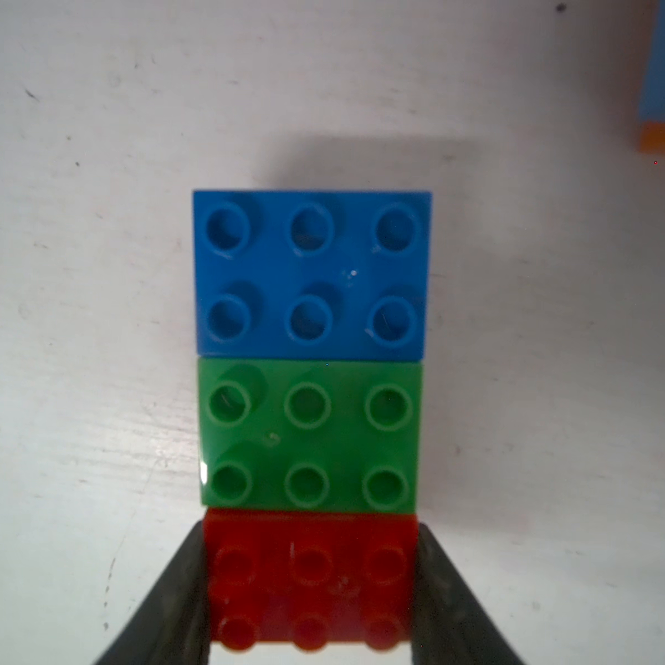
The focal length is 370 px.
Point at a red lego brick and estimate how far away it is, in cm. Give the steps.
Location: (311, 576)
Edge pixels: (208, 578), (412, 585)
Span in the image = sqrt((412 - 208)^2 + (585 - 578)^2) = 204 px
Real span: about 4.5 cm
Distance from the camera = focal length * real span / span in the image = 370 * 4.5 / 204 = 8.2 cm
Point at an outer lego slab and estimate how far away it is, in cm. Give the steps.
Location: (311, 264)
Edge pixels: (195, 275), (426, 276)
Span in the image = sqrt((426 - 195)^2 + (276 - 275)^2) = 231 px
Real span: about 4.6 cm
Distance from the camera = focal length * real span / span in the image = 370 * 4.6 / 231 = 7.4 cm
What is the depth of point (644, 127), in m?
0.100
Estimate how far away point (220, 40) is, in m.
0.100
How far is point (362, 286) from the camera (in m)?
0.074
